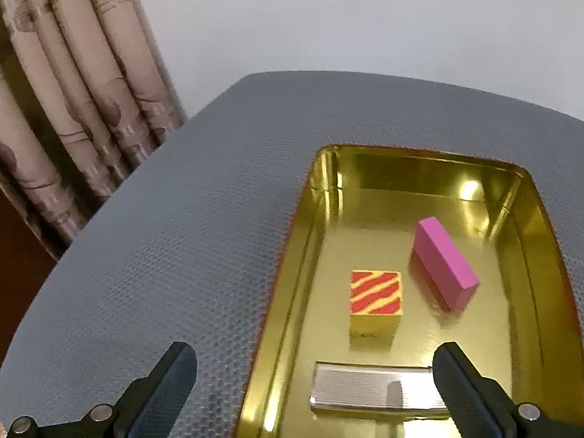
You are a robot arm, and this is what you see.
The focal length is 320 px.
What's the camera's distance to the red-and-gold striped box at (375, 289)?
6 inches

narrower than 0.4 inches, the red-and-gold striped box at (375, 289)? Reply YES or NO.
NO

